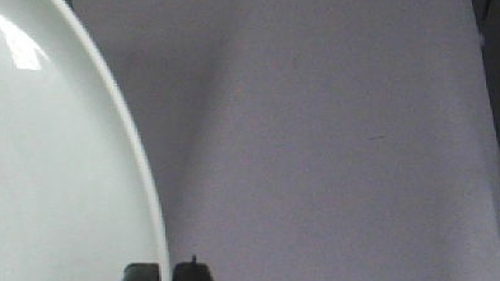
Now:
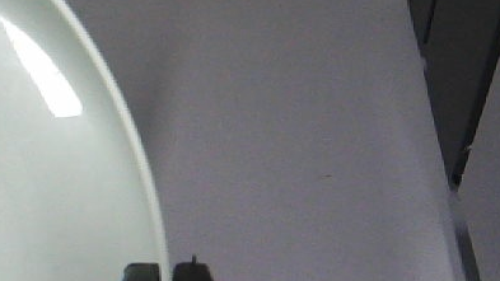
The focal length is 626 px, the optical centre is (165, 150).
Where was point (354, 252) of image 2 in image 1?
[402, 206]
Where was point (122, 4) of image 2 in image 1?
out of view
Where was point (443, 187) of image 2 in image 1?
[493, 151]
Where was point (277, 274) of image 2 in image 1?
[328, 221]
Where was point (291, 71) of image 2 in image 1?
[350, 42]
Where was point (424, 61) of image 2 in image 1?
[481, 37]
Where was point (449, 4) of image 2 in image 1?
out of view
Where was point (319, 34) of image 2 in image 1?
[379, 10]
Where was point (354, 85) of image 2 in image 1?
[410, 58]
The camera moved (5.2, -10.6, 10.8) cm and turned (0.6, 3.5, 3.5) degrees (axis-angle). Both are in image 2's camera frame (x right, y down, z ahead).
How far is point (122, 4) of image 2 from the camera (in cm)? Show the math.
In image 1: out of view, so can't triangulate
Estimated depth ≈ 222.3 cm
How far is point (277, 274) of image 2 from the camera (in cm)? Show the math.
In image 1: (328, 221)
Lens distortion: small
Corrected for the turn = (328, 221) rotated by (-0.6, -3.5, -3.5) degrees = (292, 218)
Disparity in y = 218 - 274 = -56 px
Pixels from centre = 218 - 150 = 68 px
Depth = (focal length * move down - pixels from centre * move ahead) / disparity = (626 * (-10.6) - 68 * 10.8) / (-56) = (-6635.6 - 734.4) / (-56) = -7370 / (-56) = 131.6 cm
